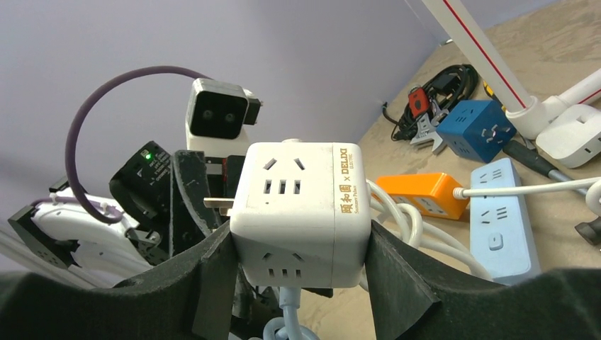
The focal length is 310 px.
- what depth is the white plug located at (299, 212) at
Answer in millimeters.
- 120 mm
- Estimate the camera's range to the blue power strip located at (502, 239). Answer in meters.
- 0.276 m
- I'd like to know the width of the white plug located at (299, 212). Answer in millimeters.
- 55 mm
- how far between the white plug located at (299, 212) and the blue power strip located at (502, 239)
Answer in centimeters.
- 24.2 cm
